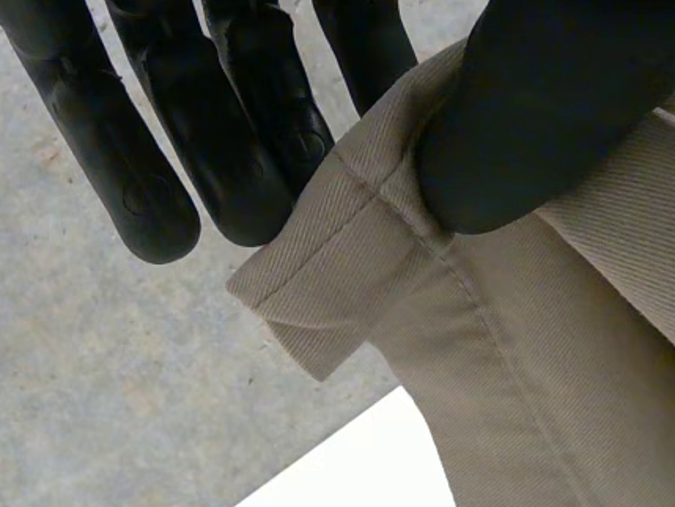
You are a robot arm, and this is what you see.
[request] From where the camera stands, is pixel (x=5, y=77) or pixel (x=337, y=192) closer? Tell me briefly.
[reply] The closer one is pixel (x=337, y=192).
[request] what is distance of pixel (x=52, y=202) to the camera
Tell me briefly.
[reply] Its depth is about 0.613 m.
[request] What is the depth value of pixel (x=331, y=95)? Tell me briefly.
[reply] 0.674 m or so.
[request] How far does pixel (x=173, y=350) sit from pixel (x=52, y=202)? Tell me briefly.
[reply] About 0.193 m.
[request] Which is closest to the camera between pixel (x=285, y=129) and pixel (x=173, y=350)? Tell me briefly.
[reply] It's pixel (x=285, y=129).
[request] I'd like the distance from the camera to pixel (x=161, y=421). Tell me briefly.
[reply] Close to 0.636 m.
